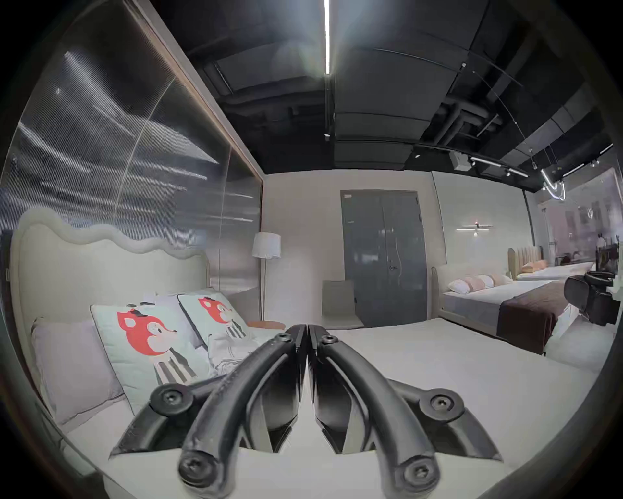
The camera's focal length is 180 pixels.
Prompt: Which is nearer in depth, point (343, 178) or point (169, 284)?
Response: point (169, 284)

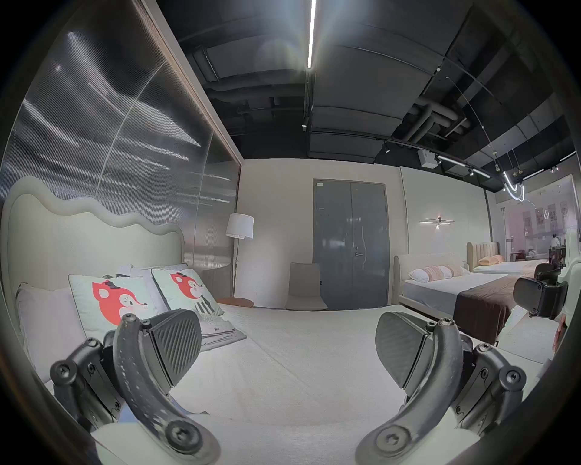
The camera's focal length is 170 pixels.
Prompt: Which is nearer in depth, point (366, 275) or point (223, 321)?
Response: point (223, 321)

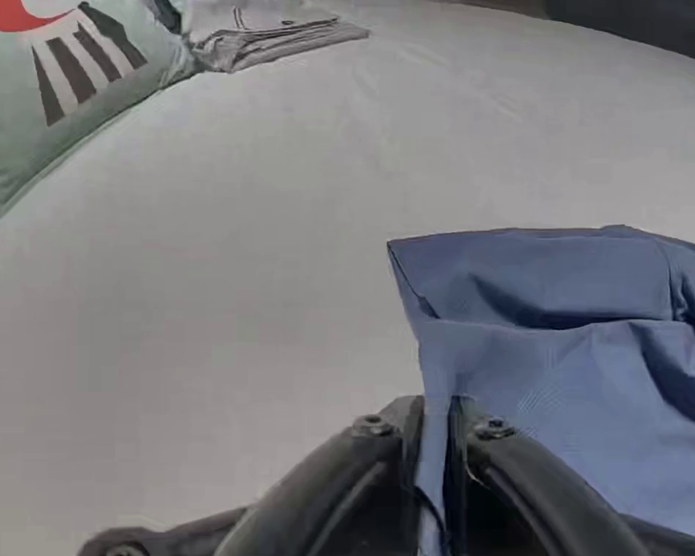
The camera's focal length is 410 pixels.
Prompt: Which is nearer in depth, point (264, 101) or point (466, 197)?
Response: point (466, 197)

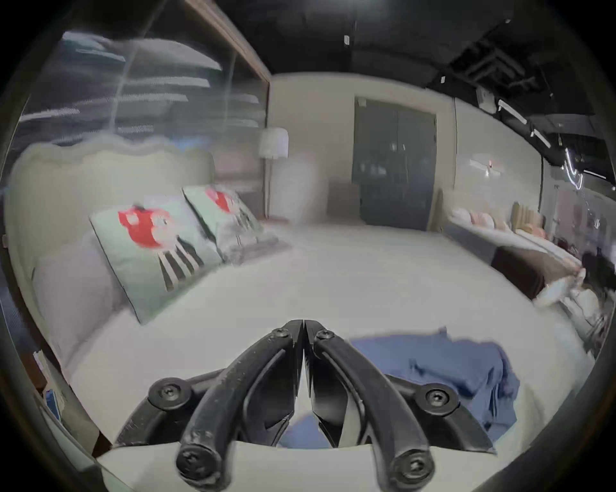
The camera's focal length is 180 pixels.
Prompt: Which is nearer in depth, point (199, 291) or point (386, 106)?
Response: point (199, 291)

